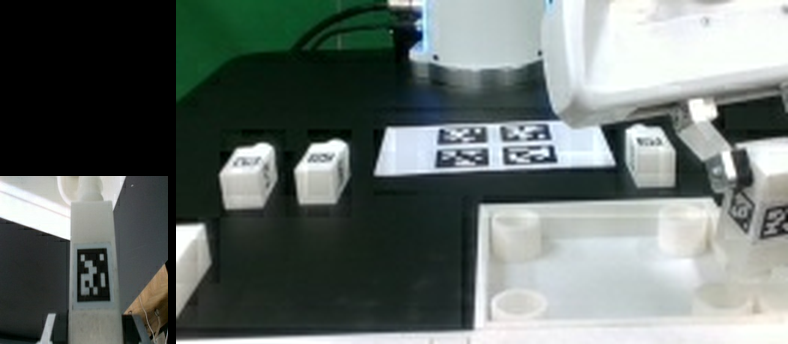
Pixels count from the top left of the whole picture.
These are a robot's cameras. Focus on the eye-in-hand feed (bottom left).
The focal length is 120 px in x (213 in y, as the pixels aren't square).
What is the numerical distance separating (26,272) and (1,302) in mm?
110

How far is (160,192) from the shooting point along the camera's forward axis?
15.6 cm

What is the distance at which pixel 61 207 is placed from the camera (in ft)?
0.409

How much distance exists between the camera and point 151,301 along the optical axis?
2.028 meters

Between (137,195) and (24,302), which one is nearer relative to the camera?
(137,195)

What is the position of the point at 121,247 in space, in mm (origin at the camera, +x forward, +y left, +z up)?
(204, -63, 11)

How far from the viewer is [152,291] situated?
188.1cm

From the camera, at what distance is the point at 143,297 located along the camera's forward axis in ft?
6.439

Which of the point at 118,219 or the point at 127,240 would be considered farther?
the point at 127,240

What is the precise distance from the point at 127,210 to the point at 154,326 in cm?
284.8

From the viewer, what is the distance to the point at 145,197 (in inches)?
6.27

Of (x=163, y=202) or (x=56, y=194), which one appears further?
(x=163, y=202)

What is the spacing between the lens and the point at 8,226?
0.175 m

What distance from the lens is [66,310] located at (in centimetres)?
31.3

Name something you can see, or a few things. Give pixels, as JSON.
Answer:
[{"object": "black-and-white tag", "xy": [93, 277]}]

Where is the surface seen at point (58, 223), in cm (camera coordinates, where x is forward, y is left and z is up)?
(13.4, 3.1, 2.2)

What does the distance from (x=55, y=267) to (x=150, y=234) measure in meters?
0.167

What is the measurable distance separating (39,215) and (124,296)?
0.226 metres
